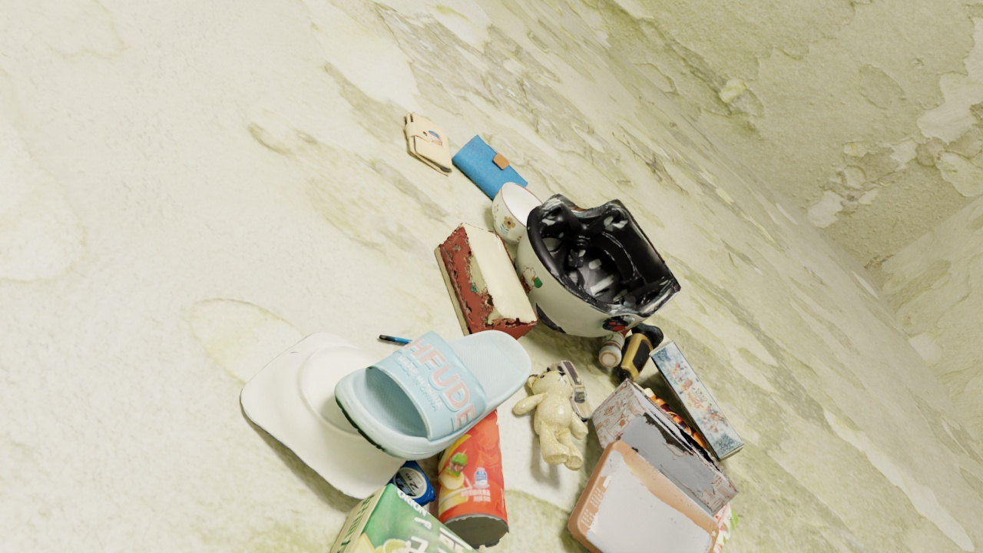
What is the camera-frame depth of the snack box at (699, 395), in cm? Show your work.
Edges: (658, 345), (733, 455)
Actual span parallel to the image plane ≈ 20.7 cm
Span in the image = √((733 - 658)² + (455 - 345)²) = 133 px
Focal length ≈ 700 px
Distance = focal length × actual span / span in the image = 700 × 20.7 / 133 = 108.9 cm
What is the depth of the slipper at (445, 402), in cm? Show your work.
Edges: (359, 433), (522, 346)
Actual span parallel to the image plane ≈ 18.2 cm
Span in the image = √((522 - 359)² + (433 - 346)²) = 185 px
Distance = focal length × actual span / span in the image = 700 × 18.2 / 185 = 68.9 cm
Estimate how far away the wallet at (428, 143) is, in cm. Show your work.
Edges: (409, 113), (450, 173)
Actual span parallel to the image plane ≈ 12.2 cm
Span in the image = √((450 - 409)² + (173 - 113)²) = 73 px
Distance = focal length × actual span / span in the image = 700 × 12.2 / 73 = 117.0 cm
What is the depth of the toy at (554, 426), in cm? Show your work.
Edges: (527, 380), (583, 464)
Actual span parallel to the image plane ≈ 12.7 cm
Span in the image = √((583 - 527)² + (464 - 380)²) = 101 px
Distance = focal length × actual span / span in the image = 700 × 12.7 / 101 = 88.0 cm
